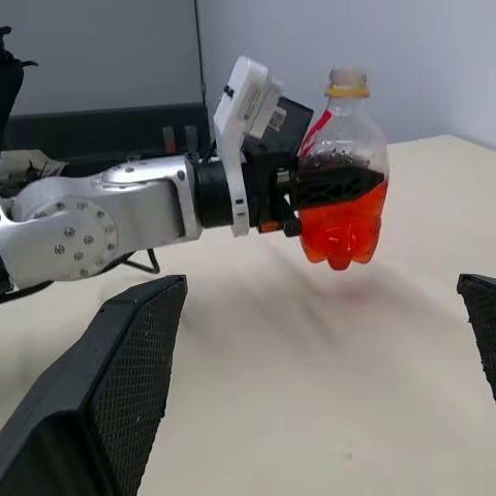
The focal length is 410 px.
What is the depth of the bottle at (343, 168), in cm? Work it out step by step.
Actual size ≈ 15.9 cm
Opposite edges: (342, 269), (345, 68)
Apparent size = √((345 - 342)² + (269 - 68)²) = 201 px
Depth = focal length · actual size / apparent size = 410 · 15.9 / 201 = 32.4 cm
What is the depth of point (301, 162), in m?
0.301
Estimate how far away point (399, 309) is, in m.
0.352
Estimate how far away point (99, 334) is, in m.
0.069
